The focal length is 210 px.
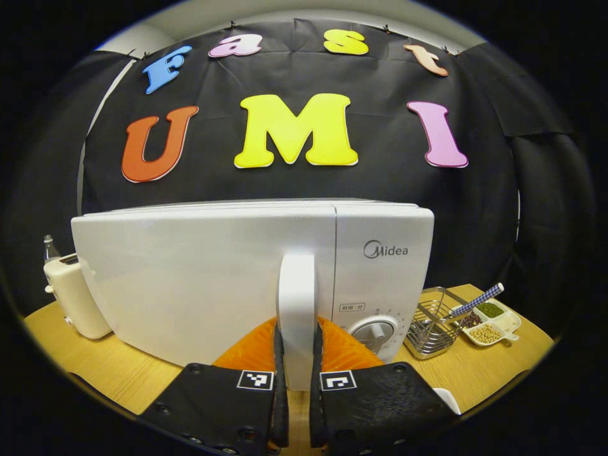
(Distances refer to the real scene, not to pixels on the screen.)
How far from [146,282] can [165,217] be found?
78mm

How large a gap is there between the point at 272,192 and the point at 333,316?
1.539 ft

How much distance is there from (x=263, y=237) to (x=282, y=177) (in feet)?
1.48

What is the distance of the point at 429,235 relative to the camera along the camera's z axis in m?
0.13

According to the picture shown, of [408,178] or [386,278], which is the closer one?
[386,278]

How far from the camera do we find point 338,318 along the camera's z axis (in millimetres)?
137

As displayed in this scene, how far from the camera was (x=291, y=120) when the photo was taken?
53.5 cm

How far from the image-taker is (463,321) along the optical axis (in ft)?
0.66

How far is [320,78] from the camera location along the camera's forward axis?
20.44 inches

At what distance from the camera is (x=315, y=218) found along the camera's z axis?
130 millimetres

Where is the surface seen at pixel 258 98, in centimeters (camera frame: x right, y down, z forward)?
(-14.7, -48.3, 52.4)

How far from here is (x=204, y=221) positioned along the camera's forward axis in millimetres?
133

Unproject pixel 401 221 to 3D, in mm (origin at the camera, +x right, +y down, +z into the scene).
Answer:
(68, -5, 129)

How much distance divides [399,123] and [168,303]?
739 mm

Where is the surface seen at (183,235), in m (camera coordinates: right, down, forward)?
(-0.092, 0.006, 0.135)

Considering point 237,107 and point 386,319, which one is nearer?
point 386,319

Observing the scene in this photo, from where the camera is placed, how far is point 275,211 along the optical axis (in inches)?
5.18

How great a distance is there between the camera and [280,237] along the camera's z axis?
0.13 meters

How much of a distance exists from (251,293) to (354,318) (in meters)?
0.08

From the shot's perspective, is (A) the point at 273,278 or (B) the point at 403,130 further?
(B) the point at 403,130

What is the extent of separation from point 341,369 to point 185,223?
0.15 meters
